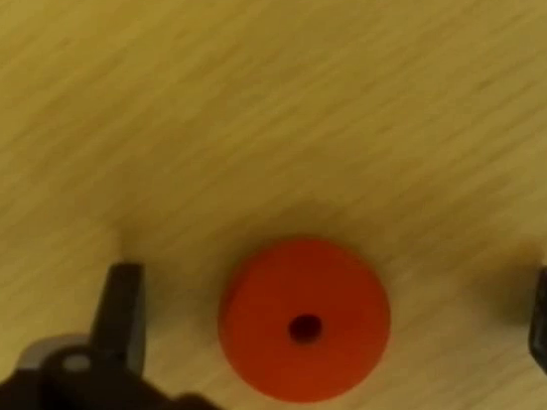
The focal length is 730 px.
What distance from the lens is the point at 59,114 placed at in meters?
0.15

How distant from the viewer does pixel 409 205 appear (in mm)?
161

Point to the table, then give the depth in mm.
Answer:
(410, 28), 150 mm

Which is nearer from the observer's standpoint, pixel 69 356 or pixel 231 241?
pixel 69 356

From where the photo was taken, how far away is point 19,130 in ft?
0.48

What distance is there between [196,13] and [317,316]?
0.07 metres

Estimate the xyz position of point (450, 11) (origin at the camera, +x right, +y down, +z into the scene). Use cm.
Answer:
(3.5, -3.9, 15.0)

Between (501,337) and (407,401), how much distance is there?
26 mm

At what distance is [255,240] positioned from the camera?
0.525 ft

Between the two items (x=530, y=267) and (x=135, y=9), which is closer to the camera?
(x=135, y=9)

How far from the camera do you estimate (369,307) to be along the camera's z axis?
15.7cm

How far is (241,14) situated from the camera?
5.73 inches

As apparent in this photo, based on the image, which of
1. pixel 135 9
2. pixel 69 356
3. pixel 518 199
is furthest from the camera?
pixel 518 199

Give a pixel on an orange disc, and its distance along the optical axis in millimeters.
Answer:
(306, 286), 154 millimeters

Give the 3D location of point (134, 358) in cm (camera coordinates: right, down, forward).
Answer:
(-2.6, 2.8, 13.3)

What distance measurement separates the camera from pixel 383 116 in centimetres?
15.5

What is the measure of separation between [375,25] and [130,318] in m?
0.08

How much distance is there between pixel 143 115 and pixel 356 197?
4.9 cm

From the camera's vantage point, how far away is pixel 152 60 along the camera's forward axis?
146 millimetres
